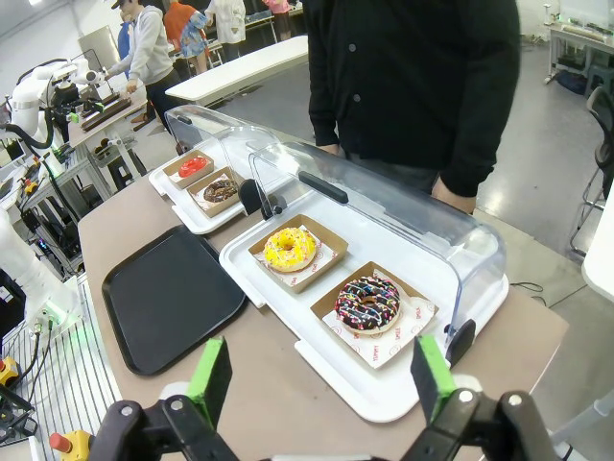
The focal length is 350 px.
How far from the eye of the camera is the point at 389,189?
43.8cm

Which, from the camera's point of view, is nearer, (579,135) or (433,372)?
(433,372)

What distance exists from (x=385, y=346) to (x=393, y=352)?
0.067ft

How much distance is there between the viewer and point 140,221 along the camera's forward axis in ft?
2.87

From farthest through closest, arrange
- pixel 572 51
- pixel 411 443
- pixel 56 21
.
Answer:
1. pixel 56 21
2. pixel 572 51
3. pixel 411 443

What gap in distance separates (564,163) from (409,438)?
2307mm

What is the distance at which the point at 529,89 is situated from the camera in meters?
2.71

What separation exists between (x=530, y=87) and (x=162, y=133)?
4051 mm

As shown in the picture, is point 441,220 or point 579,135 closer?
point 441,220

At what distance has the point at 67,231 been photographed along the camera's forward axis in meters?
2.26

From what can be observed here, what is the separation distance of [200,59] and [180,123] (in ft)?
8.47

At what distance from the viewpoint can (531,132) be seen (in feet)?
7.13

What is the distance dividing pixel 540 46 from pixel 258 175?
17.849 ft

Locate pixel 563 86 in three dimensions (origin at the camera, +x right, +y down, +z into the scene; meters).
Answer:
(2.692, -1.586, 2.669)

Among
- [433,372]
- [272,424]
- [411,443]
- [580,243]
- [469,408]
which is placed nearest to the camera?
[469,408]

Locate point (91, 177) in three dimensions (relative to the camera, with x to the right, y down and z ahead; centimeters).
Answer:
(-150.0, -42.1, 205.4)

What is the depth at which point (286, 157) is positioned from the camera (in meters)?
0.55

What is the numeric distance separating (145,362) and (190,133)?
573 millimetres

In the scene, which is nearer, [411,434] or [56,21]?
[411,434]

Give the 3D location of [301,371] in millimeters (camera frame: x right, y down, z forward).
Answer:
(-8, 190, 470)

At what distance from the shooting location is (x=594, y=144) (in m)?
1.92

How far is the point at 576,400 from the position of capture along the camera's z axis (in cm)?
89.9

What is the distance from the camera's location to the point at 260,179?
0.66 m
